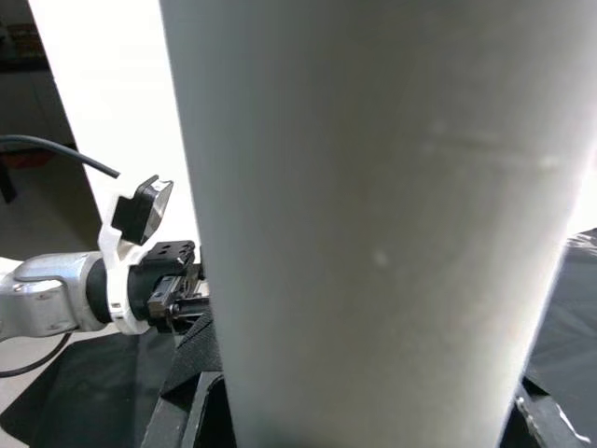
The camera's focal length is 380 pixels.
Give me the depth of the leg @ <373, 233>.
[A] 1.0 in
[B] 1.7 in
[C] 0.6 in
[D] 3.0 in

[B] 1.7 in

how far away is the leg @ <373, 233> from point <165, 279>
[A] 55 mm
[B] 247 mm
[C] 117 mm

[B] 247 mm

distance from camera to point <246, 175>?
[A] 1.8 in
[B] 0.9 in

[A] 1.8 in

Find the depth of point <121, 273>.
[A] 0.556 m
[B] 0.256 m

[B] 0.256 m

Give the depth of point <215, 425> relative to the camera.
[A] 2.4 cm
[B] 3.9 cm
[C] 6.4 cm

[C] 6.4 cm

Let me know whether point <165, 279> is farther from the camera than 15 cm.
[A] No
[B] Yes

[B] Yes

